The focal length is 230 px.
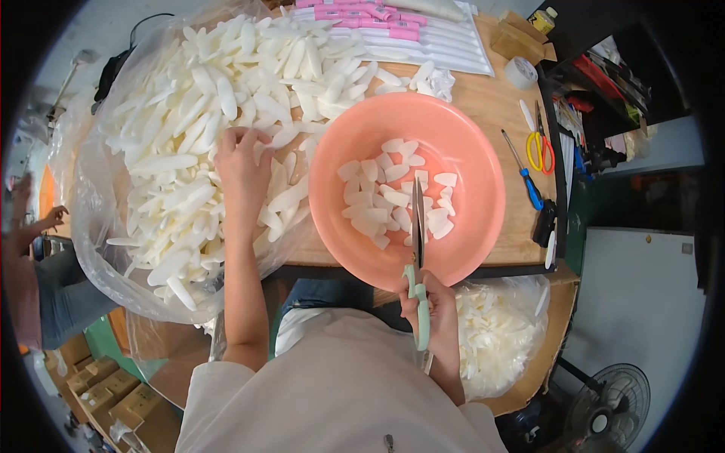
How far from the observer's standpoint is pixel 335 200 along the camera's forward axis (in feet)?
1.225

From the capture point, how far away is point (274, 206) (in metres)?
0.357

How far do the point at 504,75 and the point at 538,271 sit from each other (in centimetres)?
49.4

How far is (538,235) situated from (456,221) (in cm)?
22.2

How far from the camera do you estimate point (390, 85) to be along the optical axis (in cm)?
39.4

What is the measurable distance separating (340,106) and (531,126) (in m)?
0.462

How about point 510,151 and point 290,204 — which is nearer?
point 290,204

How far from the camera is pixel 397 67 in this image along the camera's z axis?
1.439ft

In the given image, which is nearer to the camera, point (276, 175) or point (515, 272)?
point (276, 175)

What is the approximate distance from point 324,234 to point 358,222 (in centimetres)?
8.5

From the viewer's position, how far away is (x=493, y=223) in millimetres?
330

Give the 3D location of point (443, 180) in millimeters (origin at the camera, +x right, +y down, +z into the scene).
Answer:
(159, -101, 406)

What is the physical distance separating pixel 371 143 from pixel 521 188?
345 millimetres

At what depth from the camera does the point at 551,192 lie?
41.9 centimetres

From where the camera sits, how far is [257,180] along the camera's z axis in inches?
10.47

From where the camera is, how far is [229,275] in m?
0.282

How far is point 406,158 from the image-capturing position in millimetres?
396

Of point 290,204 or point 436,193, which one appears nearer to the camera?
point 290,204

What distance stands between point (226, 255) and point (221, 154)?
0.134 meters

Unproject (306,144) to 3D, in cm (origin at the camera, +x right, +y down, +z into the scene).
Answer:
(-9.0, -15.9, 38.5)

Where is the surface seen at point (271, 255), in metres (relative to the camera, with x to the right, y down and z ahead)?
(-0.140, 0.035, 0.358)
